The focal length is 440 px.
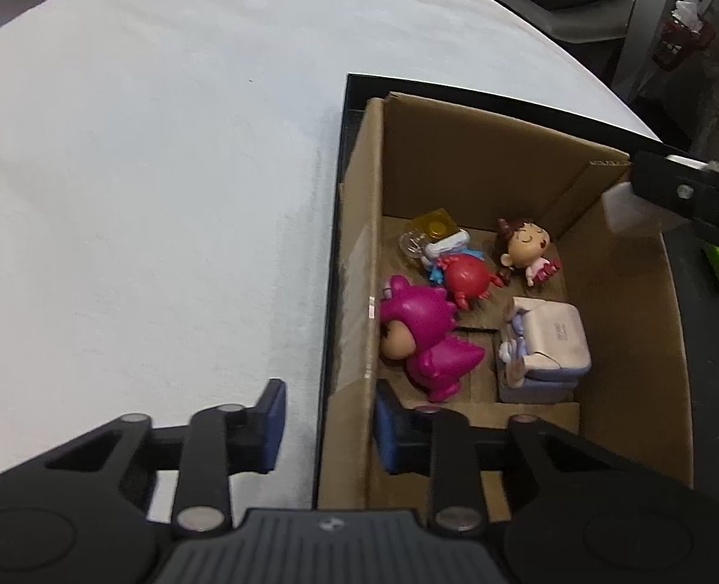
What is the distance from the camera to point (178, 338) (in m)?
0.23

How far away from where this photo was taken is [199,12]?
1.190 feet

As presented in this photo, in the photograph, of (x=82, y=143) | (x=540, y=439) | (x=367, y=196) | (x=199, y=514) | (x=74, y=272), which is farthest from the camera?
(x=82, y=143)

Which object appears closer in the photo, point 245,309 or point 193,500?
point 193,500

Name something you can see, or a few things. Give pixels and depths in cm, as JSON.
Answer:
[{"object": "cardboard box", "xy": [626, 316], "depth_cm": 20.6}]

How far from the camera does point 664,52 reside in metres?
0.47

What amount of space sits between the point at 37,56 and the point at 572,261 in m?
0.53

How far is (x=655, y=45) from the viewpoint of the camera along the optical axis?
45.4cm

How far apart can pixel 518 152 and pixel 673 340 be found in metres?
0.12

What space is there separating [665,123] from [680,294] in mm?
622

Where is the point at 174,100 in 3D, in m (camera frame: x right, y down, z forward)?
(-0.145, -0.153, 0.306)

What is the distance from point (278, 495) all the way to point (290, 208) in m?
0.17

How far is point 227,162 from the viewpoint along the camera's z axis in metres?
0.28

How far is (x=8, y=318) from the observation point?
0.22 meters

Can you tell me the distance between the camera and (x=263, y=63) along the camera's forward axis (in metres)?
0.33

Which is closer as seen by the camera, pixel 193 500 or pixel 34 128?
pixel 193 500

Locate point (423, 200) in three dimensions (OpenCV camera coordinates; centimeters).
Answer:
(3.7, -5.3, 25.2)

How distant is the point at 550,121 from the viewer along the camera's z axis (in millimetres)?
309
